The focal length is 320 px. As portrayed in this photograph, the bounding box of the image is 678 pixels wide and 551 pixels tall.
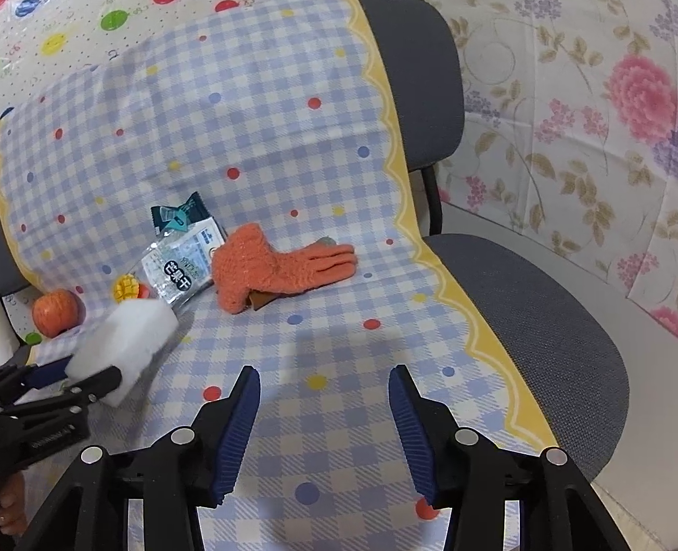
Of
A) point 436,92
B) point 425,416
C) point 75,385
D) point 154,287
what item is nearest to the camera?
point 425,416

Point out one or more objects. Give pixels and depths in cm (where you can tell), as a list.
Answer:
- grey chair (553, 314): 25.4 cm
- checked cloth (267, 158): 36.4 cm
- foam block (127, 345): 21.4 cm
- orange knitted glove (277, 266): 32.1 cm
- small dark teal packet (175, 216): 35.4 cm
- clear snack wrapper (178, 268)

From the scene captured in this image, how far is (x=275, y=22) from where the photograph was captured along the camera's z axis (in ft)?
1.017

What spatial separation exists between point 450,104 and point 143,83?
1.305 ft

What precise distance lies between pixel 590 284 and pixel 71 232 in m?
0.760

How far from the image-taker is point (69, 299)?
353 mm

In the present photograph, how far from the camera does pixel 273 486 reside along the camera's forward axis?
166mm

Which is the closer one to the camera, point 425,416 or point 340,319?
point 425,416

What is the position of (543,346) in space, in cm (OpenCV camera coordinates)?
(17.6, 5.7, 22.9)

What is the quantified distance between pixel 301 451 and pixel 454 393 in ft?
0.381

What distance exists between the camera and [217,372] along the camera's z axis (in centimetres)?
24.9

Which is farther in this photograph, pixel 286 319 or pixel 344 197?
pixel 344 197

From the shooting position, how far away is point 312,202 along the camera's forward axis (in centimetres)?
40.0

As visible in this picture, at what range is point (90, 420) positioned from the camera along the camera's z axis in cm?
19.8

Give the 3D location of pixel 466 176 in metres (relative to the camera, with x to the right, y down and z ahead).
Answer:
(0.234, -0.184, 0.538)

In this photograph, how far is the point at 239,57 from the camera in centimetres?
31.4

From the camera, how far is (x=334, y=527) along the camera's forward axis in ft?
0.471

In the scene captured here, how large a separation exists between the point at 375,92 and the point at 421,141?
0.284ft
